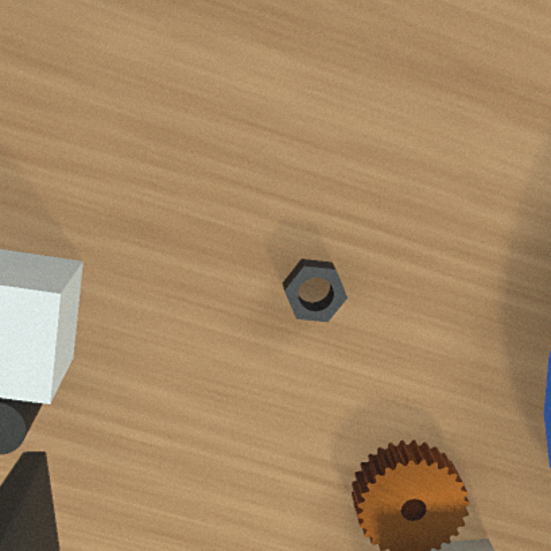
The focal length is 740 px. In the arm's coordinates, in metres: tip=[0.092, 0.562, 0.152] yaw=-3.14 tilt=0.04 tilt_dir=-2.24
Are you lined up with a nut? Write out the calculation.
Nut: pixel (318, 307)
Where the gripper would land: (281, 308)
Gap right in the image ~ 0.010 m
Gap up in the image ~ 0.002 m
Image right, in the arm's axes = (cos(yaw), sin(yaw)) = (cos(-3.14), sin(-3.14)) = (-1.000, -0.002)
Image up, in the arm's axes = (-sin(yaw), cos(yaw)) = (0.002, -1.000)
Move = gap right * image right + gap up * image up = 0.010 * (-1.000, -0.002) + 0.002 * (0.002, -1.000) = (-0.010, -0.002) m
Target = tip + move = (0.092, 0.562) + (-0.010, -0.002) = (0.082, 0.560) m
Distance to move = sqrt((-0.010)**2 + (-0.002)**2) = 0.010 m
Lined up (within 0.02 m)? 0.010 < 0.02, so yes
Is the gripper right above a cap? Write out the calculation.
Cap: pixel (0, 423)
Where the gripper would land: (281, 308)
Gap right in the image ~ -0.078 m
Gap up in the image ~ -0.019 m
Image right, in the arm's axes = (cos(yaw), sin(yaw)) = (cos(-3.14), sin(-3.14)) = (-1.000, -0.002)
Image up, in the arm's axes = (-sin(yaw), cos(yaw)) = (0.002, -1.000)
Move = gap right * image right + gap up * image up = -0.078 * (-1.000, -0.002) + (-0.019) * (0.002, -1.000) = (0.078, 0.019) m
Target = tip + move = (0.092, 0.562) + (0.078, 0.019) = (0.170, 0.581) m
Distance to move = sqrt(0.078**2 + 0.019**2) = 0.080 m
Lined up (within 0.02 m)? 0.080 >= 0.02, so no
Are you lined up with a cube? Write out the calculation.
Cube: pixel (6, 323)
Where the gripper would land: (281, 308)
Gap right in the image ~ -0.072 m
Gap up in the image ~ 0.010 m (measured parallel to the ground, though from here the point appears below the landing spot)
Image right, in the arm's axes = (cos(yaw), sin(yaw)) = (cos(-3.14), sin(-3.14)) = (-1.000, -0.002)
Image up, in the arm's axes = (-sin(yaw), cos(yaw)) = (0.002, -1.000)
Move = gap right * image right + gap up * image up = -0.072 * (-1.000, -0.002) + 0.010 * (0.002, -1.000) = (0.072, -0.010) m
Target = tip + move = (0.092, 0.562) + (0.072, -0.010) = (0.164, 0.552) m
Distance to move = sqrt(0.072**2 + (-0.010)**2) = 0.073 m
Lined up (within 0.02 m)? 0.073 >= 0.02, so no
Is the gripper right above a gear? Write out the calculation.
Gear: pixel (400, 484)
Where the gripper would land: (281, 308)
Gap right in the image ~ 0.034 m
Gap up in the image ~ -0.054 m
Image right, in the arm's axes = (cos(yaw), sin(yaw)) = (cos(-3.14), sin(-3.14)) = (-1.000, -0.002)
Image up, in the arm's axes = (-sin(yaw), cos(yaw)) = (0.002, -1.000)
Move = gap right * image right + gap up * image up = 0.034 * (-1.000, -0.002) + (-0.054) * (0.002, -1.000) = (-0.034, 0.054) m
Target = tip + move = (0.092, 0.562) + (-0.034, 0.054) = (0.058, 0.616) m
Distance to move = sqrt((-0.034)**2 + 0.054**2) = 0.064 m
Lined up (within 0.02 m)? 0.064 >= 0.02, so no
